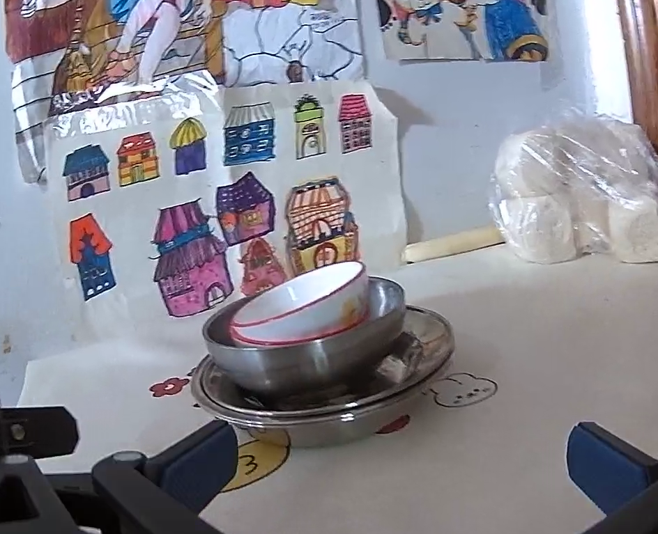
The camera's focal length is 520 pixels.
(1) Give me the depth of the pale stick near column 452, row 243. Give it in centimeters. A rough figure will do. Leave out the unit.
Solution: 57
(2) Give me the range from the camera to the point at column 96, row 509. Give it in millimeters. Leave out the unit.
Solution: 76
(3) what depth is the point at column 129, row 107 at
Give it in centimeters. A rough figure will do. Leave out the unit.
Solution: 47
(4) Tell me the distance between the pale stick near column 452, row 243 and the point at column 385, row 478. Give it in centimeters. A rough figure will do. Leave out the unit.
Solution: 38
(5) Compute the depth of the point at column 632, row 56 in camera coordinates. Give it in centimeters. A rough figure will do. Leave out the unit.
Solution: 57
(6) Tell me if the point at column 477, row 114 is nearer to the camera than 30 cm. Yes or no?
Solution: No
